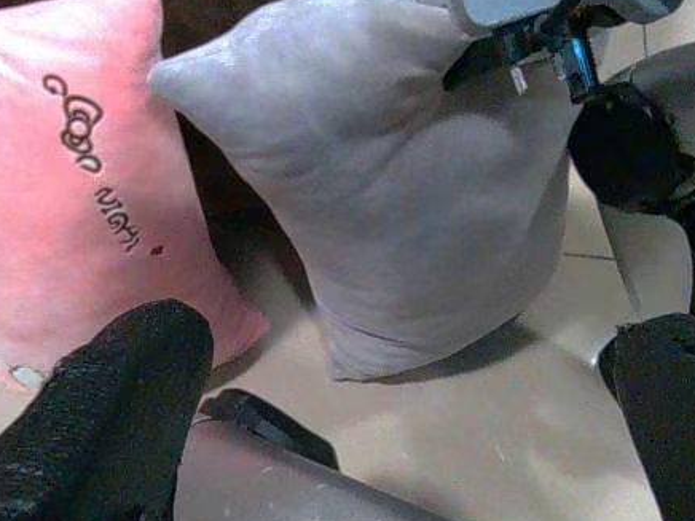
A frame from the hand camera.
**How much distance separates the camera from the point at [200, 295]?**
About 53.0 cm

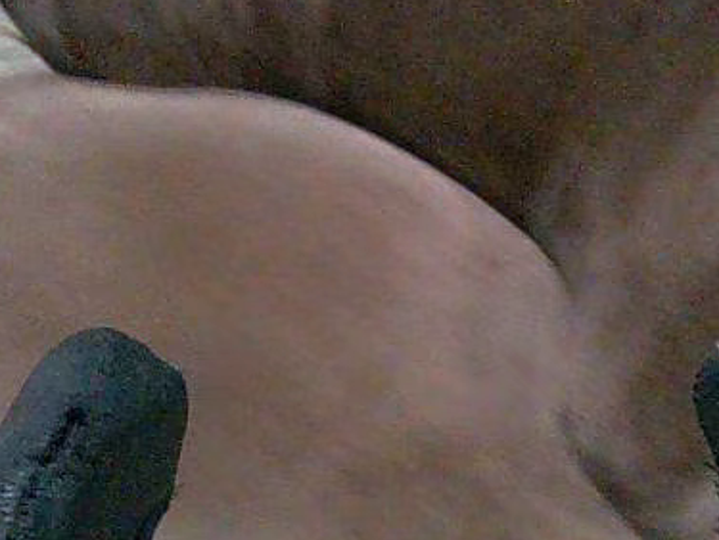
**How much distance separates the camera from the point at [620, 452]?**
About 44.8 cm

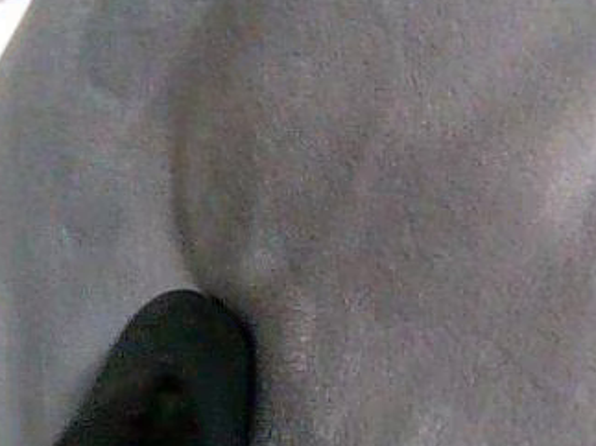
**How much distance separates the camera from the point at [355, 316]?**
About 8.2 cm

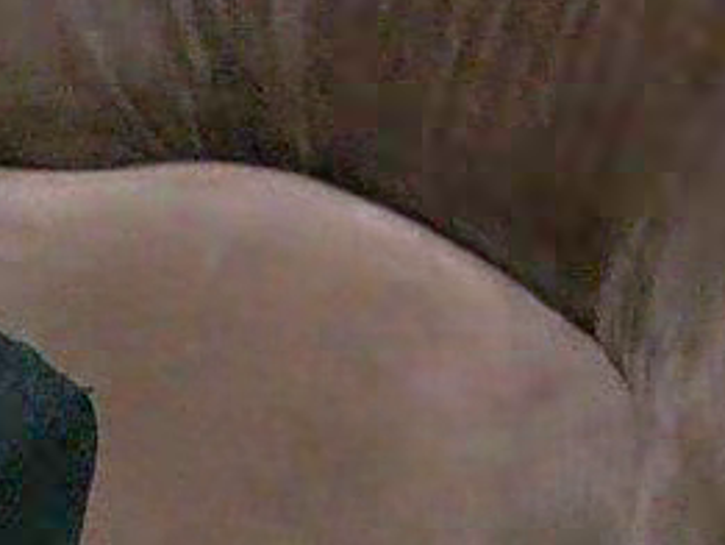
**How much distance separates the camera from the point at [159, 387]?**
About 64.3 cm

